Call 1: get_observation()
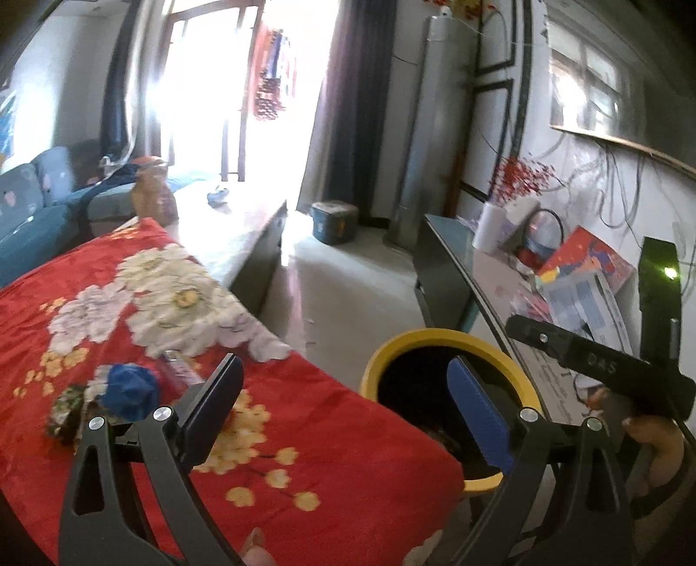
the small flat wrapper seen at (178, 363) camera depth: 20 cm
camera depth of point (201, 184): 142 cm
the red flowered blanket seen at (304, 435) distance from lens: 19 cm
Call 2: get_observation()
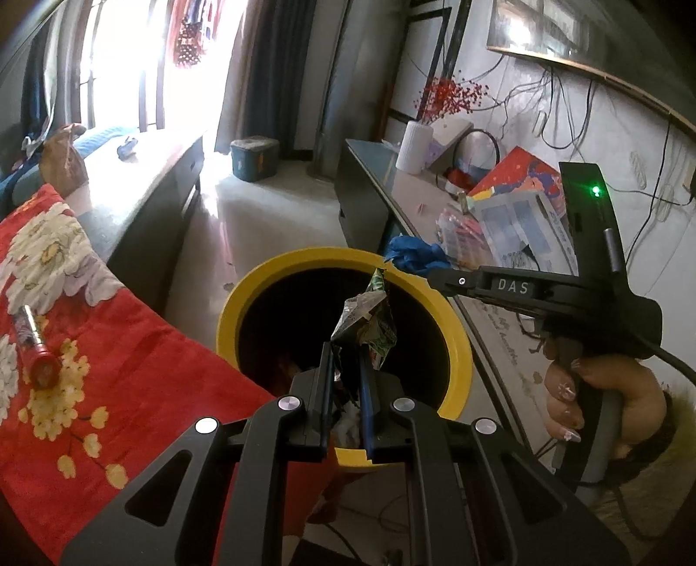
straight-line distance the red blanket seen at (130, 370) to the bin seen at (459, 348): 31 cm
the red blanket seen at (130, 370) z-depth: 13 cm
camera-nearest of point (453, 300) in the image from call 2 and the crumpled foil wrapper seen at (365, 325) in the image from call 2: The crumpled foil wrapper seen at (365, 325) in the image from call 2
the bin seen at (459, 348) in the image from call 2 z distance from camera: 28 cm
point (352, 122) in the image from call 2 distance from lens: 150 cm
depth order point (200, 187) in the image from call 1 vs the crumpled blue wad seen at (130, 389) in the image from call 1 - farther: Point (200, 187) in the image from call 1
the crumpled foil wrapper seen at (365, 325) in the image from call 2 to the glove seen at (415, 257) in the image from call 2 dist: 13 cm
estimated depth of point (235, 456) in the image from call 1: 16 cm
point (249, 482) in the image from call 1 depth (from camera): 15 cm
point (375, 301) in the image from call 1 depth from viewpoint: 135 cm
